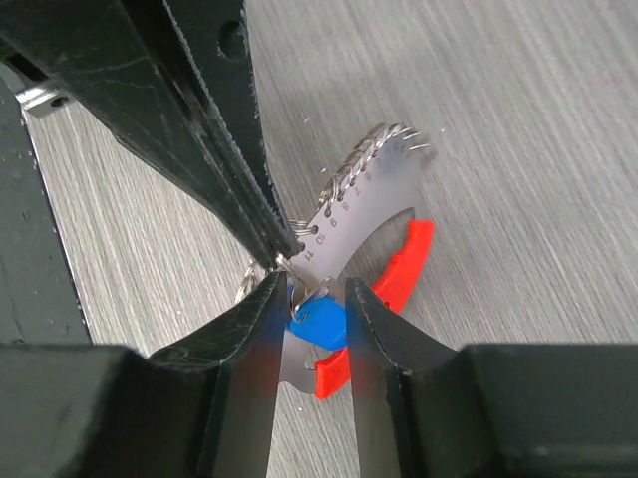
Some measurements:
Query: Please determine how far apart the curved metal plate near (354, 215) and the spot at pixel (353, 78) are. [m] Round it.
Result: roughly 0.10 metres
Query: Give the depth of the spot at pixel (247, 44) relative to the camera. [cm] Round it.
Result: roughly 10 centimetres
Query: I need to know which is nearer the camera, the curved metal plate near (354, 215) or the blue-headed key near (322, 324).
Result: the blue-headed key
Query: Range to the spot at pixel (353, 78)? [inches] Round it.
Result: roughly 10 inches
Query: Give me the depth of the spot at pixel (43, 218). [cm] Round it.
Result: roughly 25 centimetres
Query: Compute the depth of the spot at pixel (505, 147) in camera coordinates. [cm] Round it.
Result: roughly 24 centimetres
